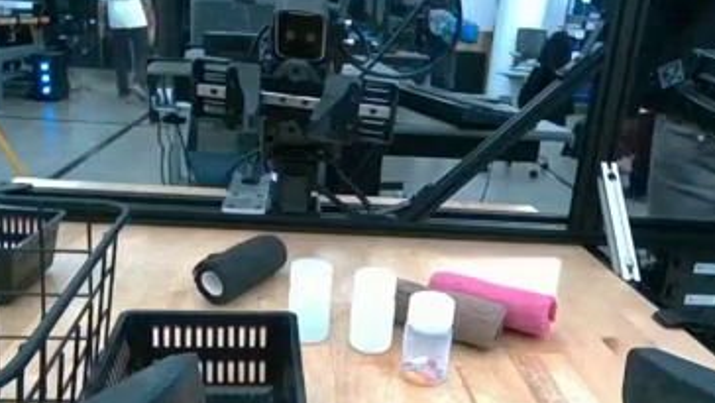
For the small black slotted bin at pixel (244, 333) and the brown roll at pixel (480, 313), which is closer to the gripper's fingertips? Answer in JSON.
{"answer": "small black slotted bin"}
right or left: where does the pink roll at pixel (533, 309) have to go to get to the small black slotted bin at pixel (244, 333)? Answer in JSON.
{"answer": "left"}
